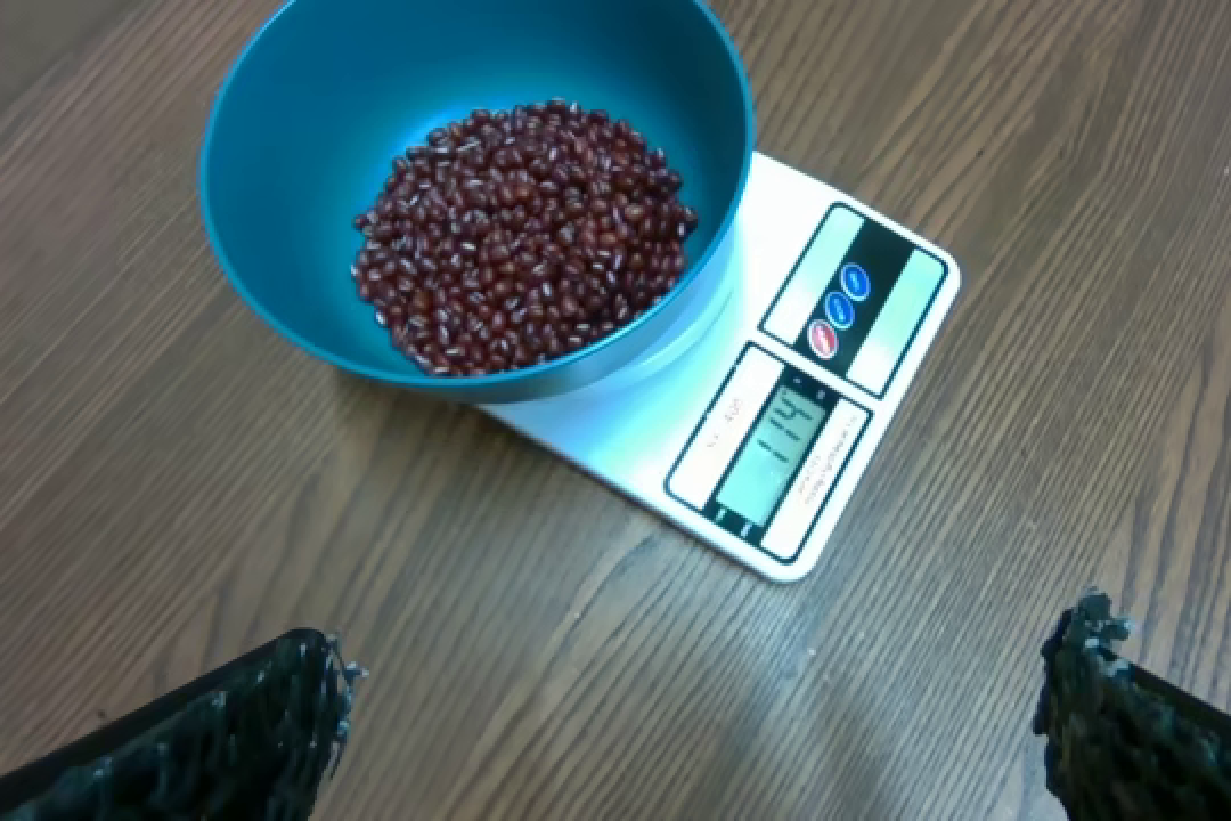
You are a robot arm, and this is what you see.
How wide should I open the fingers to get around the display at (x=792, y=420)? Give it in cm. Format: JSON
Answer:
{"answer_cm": 2.0}
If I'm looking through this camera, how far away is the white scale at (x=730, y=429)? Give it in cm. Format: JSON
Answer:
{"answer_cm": 27.7}
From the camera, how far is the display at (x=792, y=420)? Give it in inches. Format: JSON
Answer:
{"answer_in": 11.0}
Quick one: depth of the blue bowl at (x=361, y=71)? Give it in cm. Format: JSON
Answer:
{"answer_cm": 26.5}
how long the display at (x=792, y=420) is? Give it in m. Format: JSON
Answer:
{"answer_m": 0.051}
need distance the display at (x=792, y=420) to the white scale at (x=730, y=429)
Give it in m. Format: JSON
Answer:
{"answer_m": 0.024}
